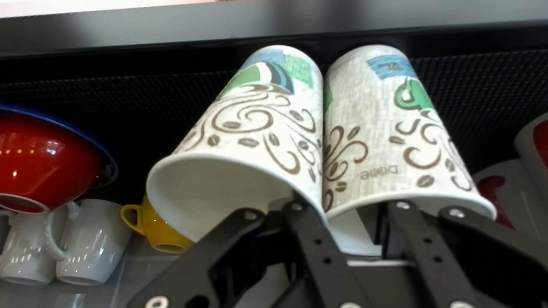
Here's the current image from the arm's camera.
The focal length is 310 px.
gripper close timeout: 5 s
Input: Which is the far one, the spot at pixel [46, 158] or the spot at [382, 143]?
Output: The spot at pixel [46, 158] is farther.
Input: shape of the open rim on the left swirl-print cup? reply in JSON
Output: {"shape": "round"}
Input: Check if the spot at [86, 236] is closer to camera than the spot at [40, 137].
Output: nope
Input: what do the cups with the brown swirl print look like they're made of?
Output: They look like they're made of paper.
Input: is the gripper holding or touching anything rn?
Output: Its fingers appear to be at the rims of two patterned paper cups.
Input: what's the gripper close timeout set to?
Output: The gripper close timeout is 5 s.
